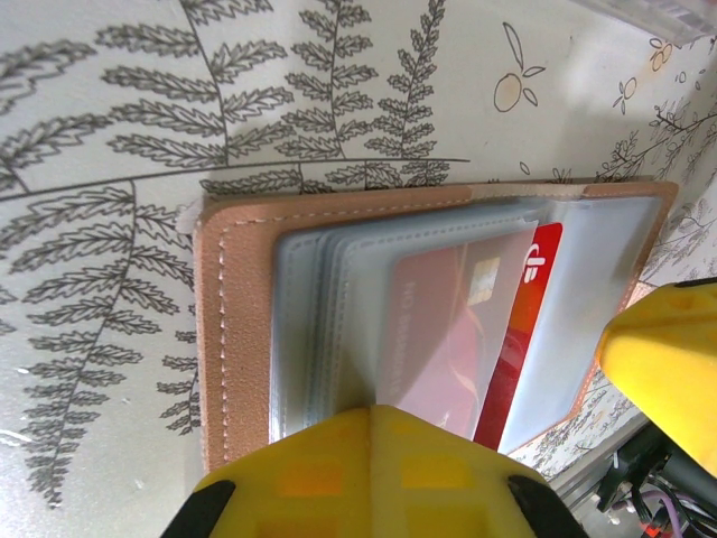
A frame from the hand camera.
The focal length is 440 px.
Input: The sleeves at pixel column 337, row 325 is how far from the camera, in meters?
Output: 0.078m
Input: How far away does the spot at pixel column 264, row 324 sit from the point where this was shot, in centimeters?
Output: 7.6cm
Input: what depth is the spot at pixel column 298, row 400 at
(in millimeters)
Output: 85mm
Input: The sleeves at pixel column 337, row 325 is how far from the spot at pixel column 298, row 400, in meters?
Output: 0.019m
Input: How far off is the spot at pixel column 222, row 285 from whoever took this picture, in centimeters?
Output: 6.9cm
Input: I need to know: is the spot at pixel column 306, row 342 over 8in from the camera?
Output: no
